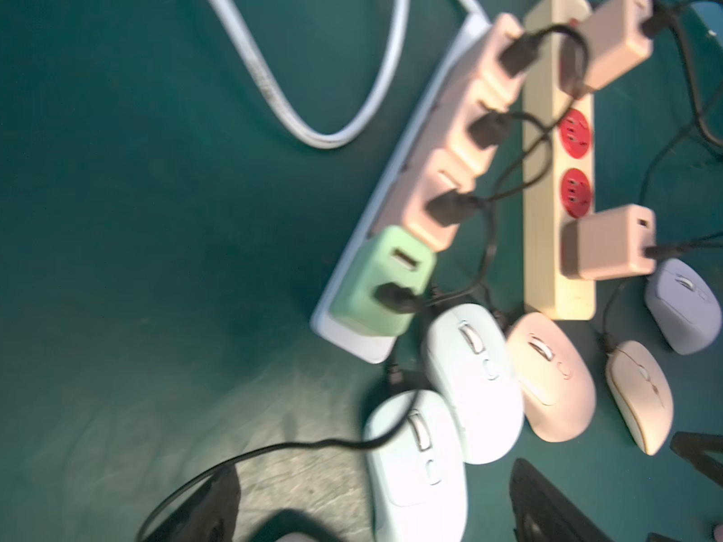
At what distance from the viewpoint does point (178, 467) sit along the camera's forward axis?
149 mm

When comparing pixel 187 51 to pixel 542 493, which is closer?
pixel 542 493

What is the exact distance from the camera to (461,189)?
13.9 cm

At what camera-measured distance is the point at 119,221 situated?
0.15 meters

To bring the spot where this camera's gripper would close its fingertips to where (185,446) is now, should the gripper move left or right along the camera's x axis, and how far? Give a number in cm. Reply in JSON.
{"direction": "left", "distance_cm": 9.3}

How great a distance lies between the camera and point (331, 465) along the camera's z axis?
0.574 feet

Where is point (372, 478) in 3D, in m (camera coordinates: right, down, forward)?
(0.007, 0.116, 0.173)

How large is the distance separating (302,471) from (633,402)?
288 millimetres

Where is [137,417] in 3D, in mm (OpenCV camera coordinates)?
(-107, 66, 146)

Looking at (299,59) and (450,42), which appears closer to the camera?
(299,59)

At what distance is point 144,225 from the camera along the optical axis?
0.15m

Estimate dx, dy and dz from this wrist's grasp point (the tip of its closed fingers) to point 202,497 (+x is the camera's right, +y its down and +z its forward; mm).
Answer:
(-44, -4, -16)

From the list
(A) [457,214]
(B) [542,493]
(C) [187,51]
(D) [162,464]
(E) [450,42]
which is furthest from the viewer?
(E) [450,42]

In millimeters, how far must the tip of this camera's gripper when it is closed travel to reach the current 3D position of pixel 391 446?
82

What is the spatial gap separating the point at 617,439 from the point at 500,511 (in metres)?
0.15

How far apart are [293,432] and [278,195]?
0.417 ft

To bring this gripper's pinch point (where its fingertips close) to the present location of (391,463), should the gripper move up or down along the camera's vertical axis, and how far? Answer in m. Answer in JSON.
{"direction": "down", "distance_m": 0.043}

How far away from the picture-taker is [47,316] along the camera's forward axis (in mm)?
139

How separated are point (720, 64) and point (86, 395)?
0.71m

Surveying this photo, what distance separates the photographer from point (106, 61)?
0.518 feet

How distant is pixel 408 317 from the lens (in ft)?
0.40

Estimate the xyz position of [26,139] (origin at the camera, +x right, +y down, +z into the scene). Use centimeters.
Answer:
(-14.7, -5.4, 14.4)

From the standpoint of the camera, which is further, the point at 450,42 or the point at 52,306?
the point at 450,42

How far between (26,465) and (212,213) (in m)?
0.13

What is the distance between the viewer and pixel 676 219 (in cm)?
33.3

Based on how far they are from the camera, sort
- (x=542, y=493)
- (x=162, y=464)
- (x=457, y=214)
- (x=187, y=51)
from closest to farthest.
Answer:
(x=542, y=493), (x=457, y=214), (x=162, y=464), (x=187, y=51)

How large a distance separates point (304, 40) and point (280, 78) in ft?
0.10
